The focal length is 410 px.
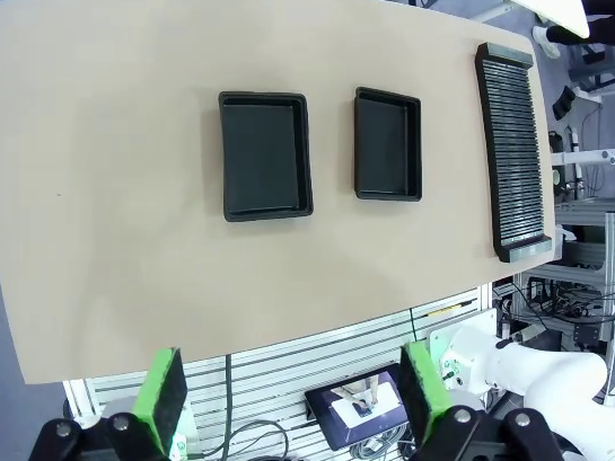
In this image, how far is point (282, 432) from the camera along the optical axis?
2.655 ft

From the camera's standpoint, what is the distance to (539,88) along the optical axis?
2.960 feet

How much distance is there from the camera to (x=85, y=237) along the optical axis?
20.27 inches

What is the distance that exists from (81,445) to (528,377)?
89.6cm

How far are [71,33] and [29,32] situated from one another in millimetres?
69

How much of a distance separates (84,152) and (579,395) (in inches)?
38.23

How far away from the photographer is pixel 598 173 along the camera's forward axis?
9.001ft

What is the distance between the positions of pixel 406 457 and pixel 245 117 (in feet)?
3.032

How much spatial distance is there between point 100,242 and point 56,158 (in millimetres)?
138

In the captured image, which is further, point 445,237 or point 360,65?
point 445,237

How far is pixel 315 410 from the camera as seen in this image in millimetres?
787

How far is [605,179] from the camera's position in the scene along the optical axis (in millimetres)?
2806

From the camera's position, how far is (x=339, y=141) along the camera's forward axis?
0.669 metres

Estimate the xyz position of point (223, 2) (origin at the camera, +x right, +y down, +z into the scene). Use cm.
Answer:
(-13.1, -36.6, 57.2)

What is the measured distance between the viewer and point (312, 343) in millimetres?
826

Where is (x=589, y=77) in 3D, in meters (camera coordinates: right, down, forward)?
(2.221, -1.191, 2.477)

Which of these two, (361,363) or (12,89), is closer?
(12,89)

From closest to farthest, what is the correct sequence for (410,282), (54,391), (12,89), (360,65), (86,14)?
(12,89)
(86,14)
(360,65)
(410,282)
(54,391)

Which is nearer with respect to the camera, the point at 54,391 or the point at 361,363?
the point at 361,363

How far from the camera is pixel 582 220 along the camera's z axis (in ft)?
5.347

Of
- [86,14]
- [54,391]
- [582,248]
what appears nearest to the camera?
[86,14]

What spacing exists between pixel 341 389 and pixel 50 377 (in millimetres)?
588

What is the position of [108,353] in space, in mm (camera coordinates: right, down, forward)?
(-294, 184, 535)
